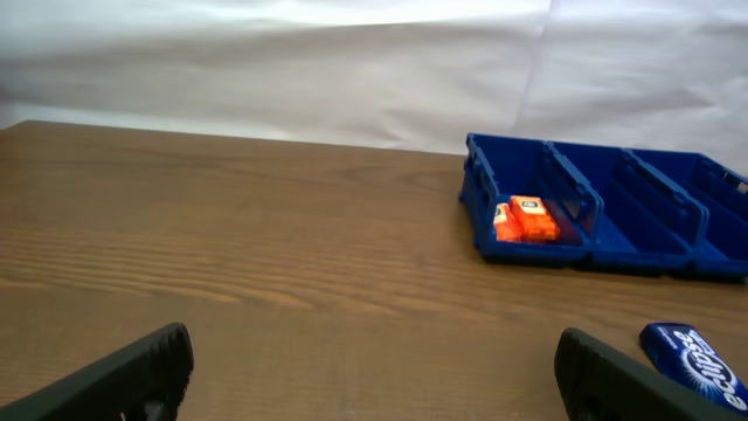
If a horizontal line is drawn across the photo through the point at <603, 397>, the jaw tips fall above it.
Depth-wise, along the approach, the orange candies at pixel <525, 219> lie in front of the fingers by 29 centimeters.
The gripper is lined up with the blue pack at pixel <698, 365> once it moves 23 centimeters right and 14 centimeters down.
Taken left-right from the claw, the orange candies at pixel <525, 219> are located 15 centimeters right.
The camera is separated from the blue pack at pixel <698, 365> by 27 centimeters.
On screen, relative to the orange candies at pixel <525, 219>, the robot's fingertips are lower.
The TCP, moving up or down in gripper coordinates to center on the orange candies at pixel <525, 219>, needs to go 11 centimeters down.
